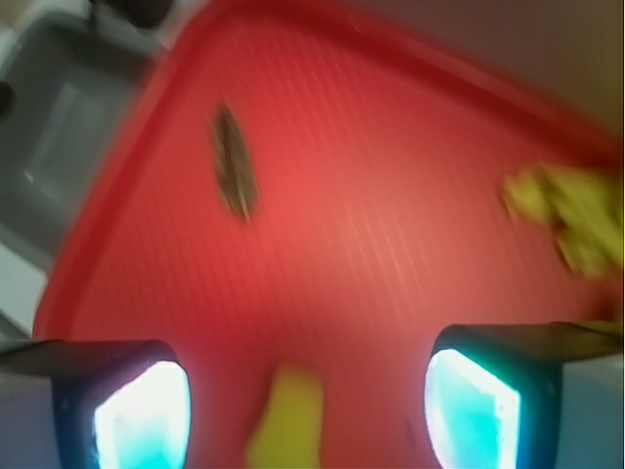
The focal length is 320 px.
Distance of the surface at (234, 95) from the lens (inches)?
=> Around 8.6 inches
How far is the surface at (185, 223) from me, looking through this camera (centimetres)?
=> Around 21.1 centimetres
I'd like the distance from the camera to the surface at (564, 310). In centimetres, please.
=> Around 19.1 centimetres
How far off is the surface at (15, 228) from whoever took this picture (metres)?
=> Around 0.229 metres
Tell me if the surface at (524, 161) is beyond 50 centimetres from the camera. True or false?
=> False
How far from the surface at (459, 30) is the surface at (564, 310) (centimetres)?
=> Around 20.1 centimetres
